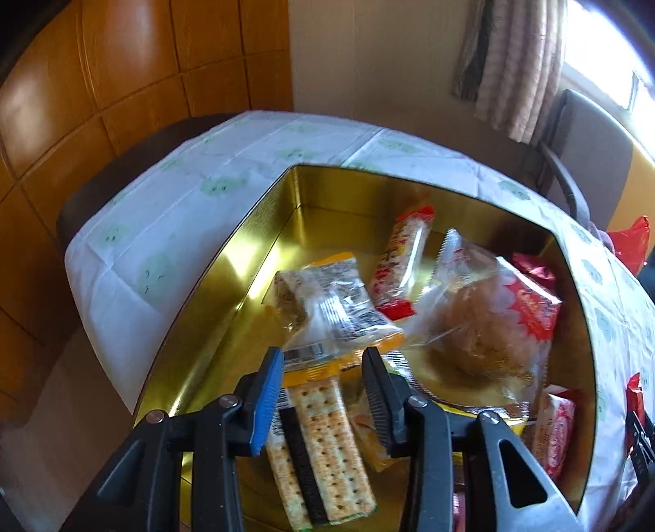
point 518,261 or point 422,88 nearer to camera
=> Point 518,261
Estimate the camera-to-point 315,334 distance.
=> 0.128 m
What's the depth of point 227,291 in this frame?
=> 0.173 m
